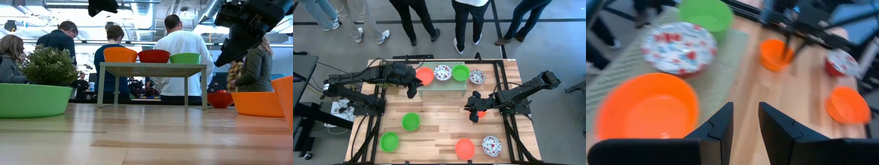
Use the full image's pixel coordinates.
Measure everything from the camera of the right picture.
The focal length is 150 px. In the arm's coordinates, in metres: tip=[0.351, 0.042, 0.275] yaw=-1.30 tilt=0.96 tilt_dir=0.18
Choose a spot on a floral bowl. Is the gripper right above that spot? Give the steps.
Floral bowl: at (677, 46)
Going straight down, the gripper lands at: (723, 161)
Error right in the picture: about -0.109 m
Error up in the picture: about 0.185 m
Picture right, in the arm's axes = (cos(yaw), sin(yaw)) = (cos(-1.30), sin(-1.30)) = (0.267, -0.964)
Picture up, in the arm's axes = (-sin(yaw), cos(yaw)) = (0.964, 0.267)
Move = error right * picture right + error up * picture up = -0.109 * (0.267, -0.964) + 0.185 * (0.964, 0.267) = (0.149, 0.154) m
New position = tip + move = (0.351, 0.042) + (0.149, 0.154) = (0.500, 0.196) m
Length of the move = sqrt(0.149^2 + 0.154^2) = 0.214 m
Lined up (within 0.02 m)? 0.214 >= 0.02, so no
